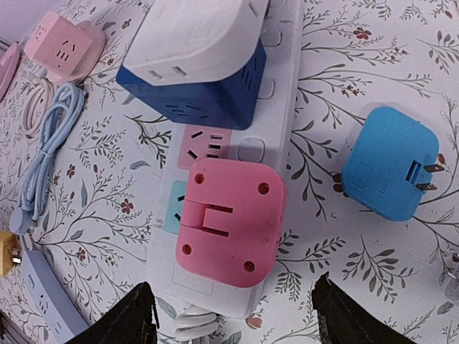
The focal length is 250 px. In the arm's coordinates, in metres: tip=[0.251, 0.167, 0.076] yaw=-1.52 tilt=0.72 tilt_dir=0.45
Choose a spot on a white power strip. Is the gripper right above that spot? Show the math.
White power strip: at (262, 143)
Where the gripper would land: (247, 283)
Error right in the picture ≈ 0.007 m
Error up in the picture ≈ 0.076 m
Picture right, in the arm's axes = (cos(yaw), sin(yaw)) = (cos(-1.52), sin(-1.52)) = (0.051, -0.999)
Picture up, in the arm's axes = (-sin(yaw), cos(yaw)) = (0.999, 0.051)
Move = error right × picture right + error up × picture up = 0.007 × (0.051, -0.999) + 0.076 × (0.999, 0.051) = (0.076, -0.003) m
New position = tip + move = (0.251, 0.167) + (0.076, -0.003) = (0.327, 0.164) m
Length of the move = √(0.076² + (-0.003)²) = 0.076 m
Lined up (within 0.02 m)? 0.076 ≥ 0.02, so no
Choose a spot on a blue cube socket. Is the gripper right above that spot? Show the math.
Blue cube socket: at (384, 173)
Where the gripper would land: (247, 283)
Error right in the picture ≈ 0.080 m
Error up in the picture ≈ 0.054 m
Picture right, in the arm's axes = (cos(yaw), sin(yaw)) = (cos(-1.52), sin(-1.52)) = (0.051, -0.999)
Picture up, in the arm's axes = (-sin(yaw), cos(yaw)) = (0.999, 0.051)
Move = error right × picture right + error up × picture up = 0.080 × (0.051, -0.999) + 0.054 × (0.999, 0.051) = (0.058, -0.077) m
New position = tip + move = (0.251, 0.167) + (0.058, -0.077) = (0.309, 0.090) m
Length of the move = √(0.058² + (-0.077)²) = 0.096 m
Lined up (within 0.02 m)? 0.096 ≥ 0.02, so no
